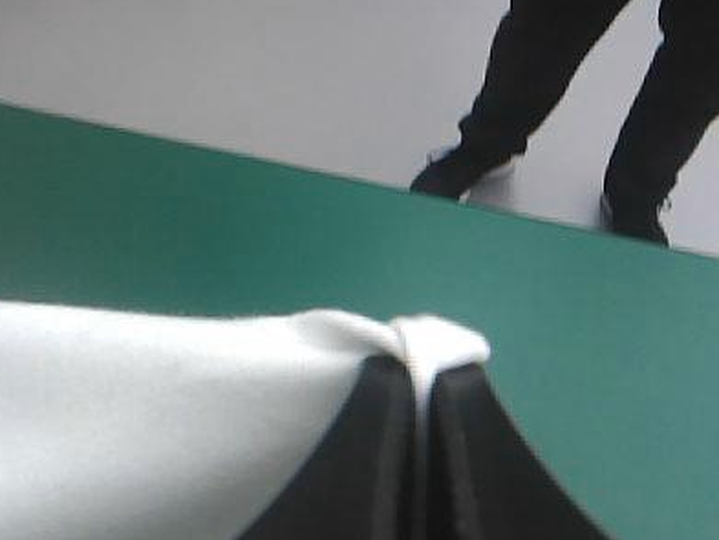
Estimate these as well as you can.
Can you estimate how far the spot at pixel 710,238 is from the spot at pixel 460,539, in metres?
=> 1.74 meters.
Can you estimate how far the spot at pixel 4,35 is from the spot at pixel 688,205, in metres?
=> 1.57 meters.
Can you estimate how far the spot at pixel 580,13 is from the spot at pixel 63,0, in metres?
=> 1.47 meters.
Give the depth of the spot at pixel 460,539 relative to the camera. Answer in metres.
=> 0.08 meters.
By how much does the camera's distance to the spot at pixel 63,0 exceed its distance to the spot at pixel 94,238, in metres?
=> 1.47 meters.
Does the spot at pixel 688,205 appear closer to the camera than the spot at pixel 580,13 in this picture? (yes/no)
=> No.
